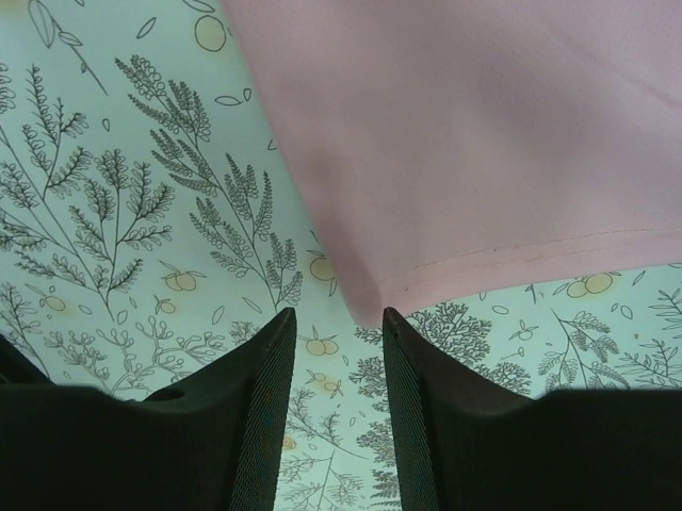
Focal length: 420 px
Who is nearer to the camera, the surface at x=81, y=364 or the surface at x=330, y=303? Reply in plain English.

The surface at x=330, y=303 is closer to the camera.

Who is nearer to the camera, the surface at x=256, y=134 or the surface at x=353, y=307? Reply in plain English.

The surface at x=256, y=134 is closer to the camera.

Who is nearer to the camera, the surface at x=45, y=42 or the surface at x=599, y=461? Reply in plain English.

The surface at x=599, y=461 is closer to the camera.

Give me the direct distance from the surface at x=330, y=303 to the surface at x=599, y=461. No need to be exact. Reply in plain English.

I'd say 0.15 m.

